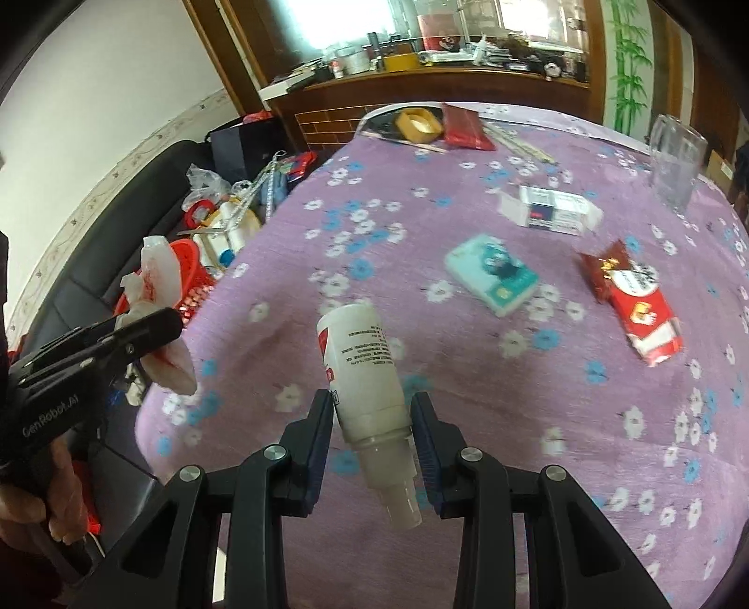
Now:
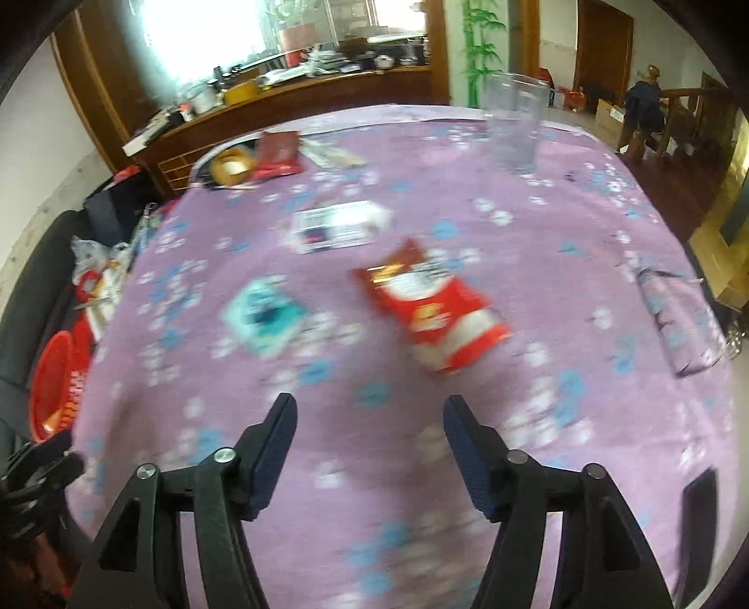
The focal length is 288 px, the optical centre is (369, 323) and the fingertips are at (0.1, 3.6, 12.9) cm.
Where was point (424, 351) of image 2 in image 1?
[636, 341]
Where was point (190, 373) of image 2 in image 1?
[389, 310]
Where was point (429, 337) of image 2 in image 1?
[641, 330]
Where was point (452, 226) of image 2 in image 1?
[636, 243]
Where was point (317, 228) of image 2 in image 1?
[545, 206]
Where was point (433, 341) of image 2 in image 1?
[643, 335]
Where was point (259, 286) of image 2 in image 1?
[490, 241]
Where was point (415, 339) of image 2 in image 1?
[631, 329]
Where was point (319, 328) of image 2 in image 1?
[548, 298]
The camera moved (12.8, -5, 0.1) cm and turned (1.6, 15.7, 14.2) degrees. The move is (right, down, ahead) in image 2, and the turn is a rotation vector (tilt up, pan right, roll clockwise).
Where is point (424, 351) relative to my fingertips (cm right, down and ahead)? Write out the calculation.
Same point in image 1: (636, 341)
Lens distortion: too large to triangulate
Estimated depth ≈ 22.9 cm
Right of the camera = (x - centre x) × depth / focal length = (424 - 369) × 22.9 / 288 = 4.4 cm
Down from the camera = (y - centre y) × depth / focal length = (351 - 323) × 22.9 / 288 = 2.2 cm
From the fingertips = (right, down, depth) - fingertips = (4.4, 2.2, 22.9) - (0.1, 3.6, 12.9) = (4.3, -1.4, 10.0) cm
Between the fingers? no
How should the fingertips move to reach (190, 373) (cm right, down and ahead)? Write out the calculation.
Same point in image 1: (389, 310)
Lens distortion: too large to triangulate
Estimated depth ≈ 24.7 cm
Right of the camera ≈ -18.1 cm
Down from the camera ≈ 5.1 cm
From the fingertips = (right, down, depth) - fingertips = (-18.1, 5.1, 24.7) - (0.1, 3.6, 12.9) = (-18.2, 1.5, 11.8) cm
Between the fingers? no
